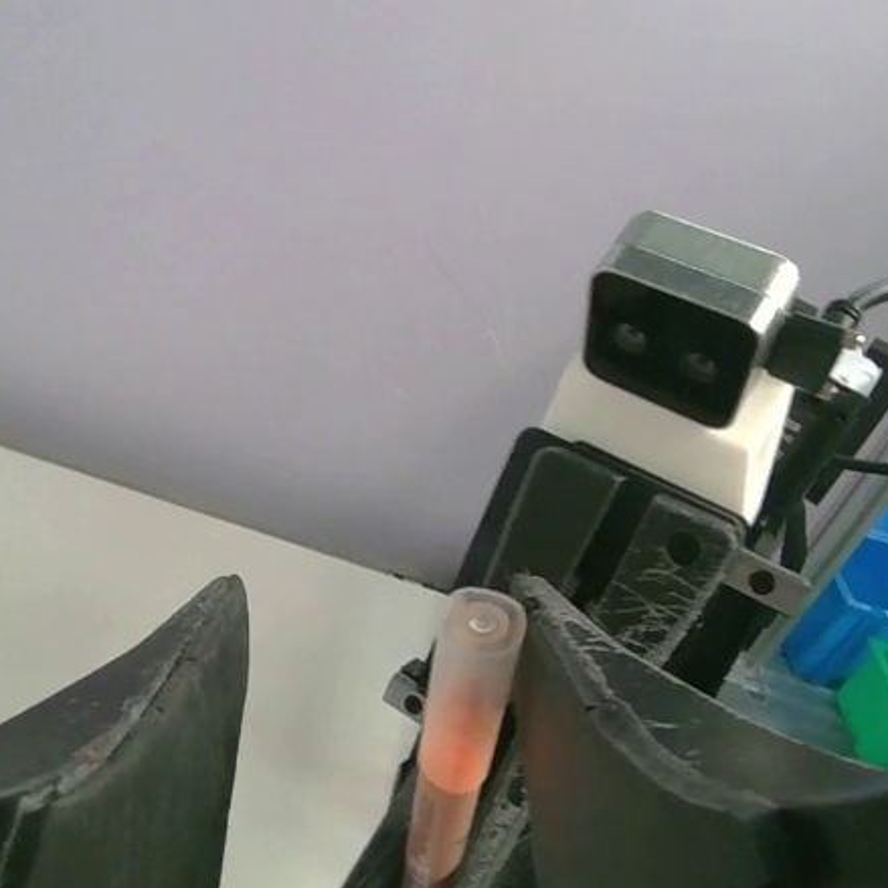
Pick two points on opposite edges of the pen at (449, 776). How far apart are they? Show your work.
Real size ≈ 1.1 cm
Opposite edges: (417, 768), (482, 784)
Size in the image = √((482 − 417)² + (784 − 768)²) = 67 px
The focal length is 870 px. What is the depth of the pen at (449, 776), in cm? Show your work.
Distance = focal length × real size / size in the image = 870 × 1.1 / 67 = 14.3 cm
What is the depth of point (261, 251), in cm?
76.7
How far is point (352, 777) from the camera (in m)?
0.66
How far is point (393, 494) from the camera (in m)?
0.88
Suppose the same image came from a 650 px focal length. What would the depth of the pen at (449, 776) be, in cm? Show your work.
Distance = focal length × real size / size in the image = 650 × 1.1 / 67 = 10.7 cm
